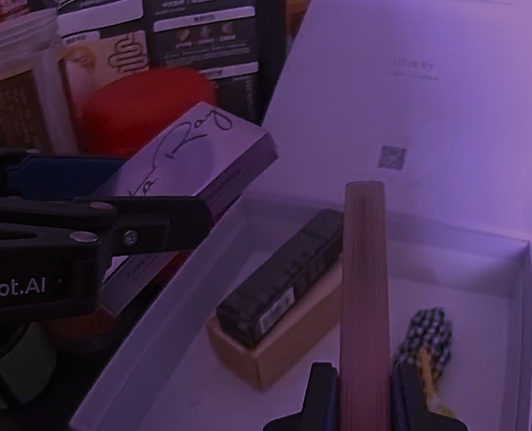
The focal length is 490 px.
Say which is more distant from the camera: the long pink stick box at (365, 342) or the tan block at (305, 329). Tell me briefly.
I'd go with the tan block.

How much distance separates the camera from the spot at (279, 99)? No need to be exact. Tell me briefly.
Approximately 404 mm.

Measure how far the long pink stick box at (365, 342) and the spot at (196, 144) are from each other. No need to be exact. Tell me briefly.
I get 109 mm.

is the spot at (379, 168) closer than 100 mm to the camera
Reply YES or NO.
NO

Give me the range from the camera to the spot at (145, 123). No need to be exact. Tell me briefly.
Looks like 312 mm.

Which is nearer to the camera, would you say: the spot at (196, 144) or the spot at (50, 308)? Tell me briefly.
The spot at (50, 308), by the look of it.

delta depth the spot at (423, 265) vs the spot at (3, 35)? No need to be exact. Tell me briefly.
The spot at (423, 265) is 107 mm farther back.

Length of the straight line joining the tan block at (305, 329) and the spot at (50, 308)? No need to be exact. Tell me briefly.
That's roughly 218 mm.

